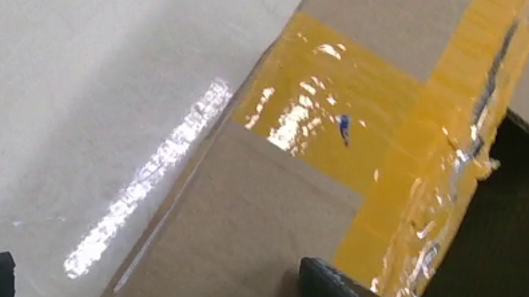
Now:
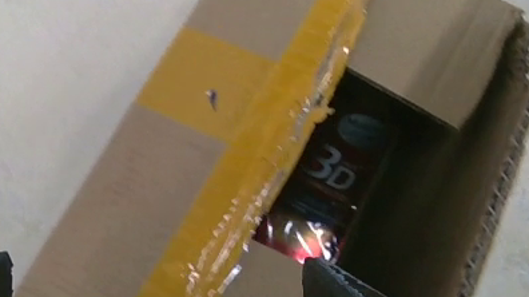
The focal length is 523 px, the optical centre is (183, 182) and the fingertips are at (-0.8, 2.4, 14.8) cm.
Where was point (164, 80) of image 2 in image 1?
[275, 91]
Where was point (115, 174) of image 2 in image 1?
[209, 228]
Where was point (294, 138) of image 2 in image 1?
[450, 197]
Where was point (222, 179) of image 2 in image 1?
[357, 248]
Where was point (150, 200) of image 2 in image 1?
[261, 271]
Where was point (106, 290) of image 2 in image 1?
out of view
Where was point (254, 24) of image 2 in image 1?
[395, 26]
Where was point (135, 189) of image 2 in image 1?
[239, 253]
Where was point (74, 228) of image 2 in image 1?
out of view
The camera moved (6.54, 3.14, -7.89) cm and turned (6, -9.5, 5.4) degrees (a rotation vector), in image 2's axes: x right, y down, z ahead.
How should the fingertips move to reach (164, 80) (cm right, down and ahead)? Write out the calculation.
Same point in image 1: (275, 91)
Lens distortion: small
Corrected for the turn = (275, 91) rotated by (-6, 9.5, -5.4) degrees = (359, 131)
Disparity in x = 359 - 164 = 195 px
Pixels from centre = 359 - 183 = 176 px
Depth = (focal length · move right - pixels from centre · move ahead) / disparity = (523 · 6.54 - 176 · (-7.89)) / 195 = (3420.42 - (-1388.64)) / 195 = 4809.06 / 195 = 24.7 cm
Right of the camera = (x - centre x) · depth / focal length = (164 - 183) · 24.7 / 523 = -0.9 cm
Down from the camera = (y - centre y) · depth / focal length = (80 - 182) · 24.7 / 523 = -4.8 cm
Offset = (right, down, depth) - fingertips = (-0.9, -4.8, 24.7) - (-0.8, 2.4, 14.8) = (-0.1, -7.2, 9.9) cm
Would closing now pinch that exact spot? no
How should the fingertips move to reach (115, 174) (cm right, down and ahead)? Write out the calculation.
Same point in image 1: (209, 228)
Lens distortion: small
Corrected for the turn = (209, 228) rotated by (-6, 9.5, -5.4) degrees = (306, 279)
Disparity in x = 306 - 115 = 191 px
Pixels from centre = 306 - 183 = 123 px
Depth = (focal length · move right - pixels from centre · move ahead) / disparity = (523 · 6.54 - 123 · (-7.89)) / 191 = (3420.42 - (-970.47)) / 191 = 4390.89 / 191 = 23.0 cm
Right of the camera = (x - centre x) · depth / focal length = (115 - 183) · 23.0 / 523 = -3.0 cm
Down from the camera = (y - centre y) · depth / focal length = (174 - 182) · 23.0 / 523 = -0.4 cm
Offset = (right, down, depth) - fingertips = (-3.0, -0.4, 23.0) - (-0.8, 2.4, 14.8) = (-2.2, -2.8, 8.2) cm
Would closing now pinch that exact spot? no
